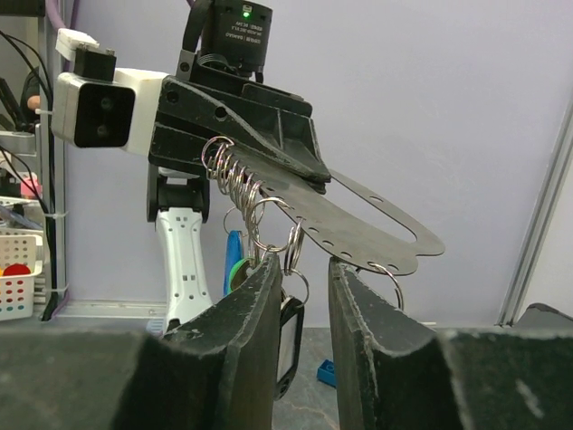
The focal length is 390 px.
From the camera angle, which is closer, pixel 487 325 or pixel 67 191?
pixel 67 191

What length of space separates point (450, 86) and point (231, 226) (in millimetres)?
513

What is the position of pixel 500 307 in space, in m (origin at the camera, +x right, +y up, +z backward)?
(0.537, -0.232, -0.949)

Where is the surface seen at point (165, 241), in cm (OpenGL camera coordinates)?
(-16.8, -3.7, -55.4)

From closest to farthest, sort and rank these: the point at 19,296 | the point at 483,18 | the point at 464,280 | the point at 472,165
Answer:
the point at 19,296, the point at 483,18, the point at 472,165, the point at 464,280

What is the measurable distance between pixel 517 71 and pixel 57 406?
94.3cm

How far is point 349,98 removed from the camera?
0.735 m

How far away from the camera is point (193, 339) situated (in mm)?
72

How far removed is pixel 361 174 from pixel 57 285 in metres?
0.604

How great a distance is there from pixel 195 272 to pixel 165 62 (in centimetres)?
37.7

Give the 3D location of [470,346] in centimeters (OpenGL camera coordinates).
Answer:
(1.6, -1.1, -3.3)

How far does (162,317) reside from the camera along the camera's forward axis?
74.8cm

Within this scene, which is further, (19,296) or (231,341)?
(19,296)

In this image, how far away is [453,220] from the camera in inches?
33.58

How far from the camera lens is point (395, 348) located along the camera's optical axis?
65 millimetres

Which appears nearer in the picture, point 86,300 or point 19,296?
point 19,296

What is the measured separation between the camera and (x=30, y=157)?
652 millimetres

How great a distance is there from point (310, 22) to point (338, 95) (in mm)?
135

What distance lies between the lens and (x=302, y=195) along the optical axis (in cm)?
20.5

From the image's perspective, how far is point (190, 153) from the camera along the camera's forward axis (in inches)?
9.99

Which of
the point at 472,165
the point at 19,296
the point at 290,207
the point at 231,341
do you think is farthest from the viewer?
the point at 472,165

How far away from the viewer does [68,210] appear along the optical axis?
708mm

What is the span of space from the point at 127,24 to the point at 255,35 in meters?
0.442
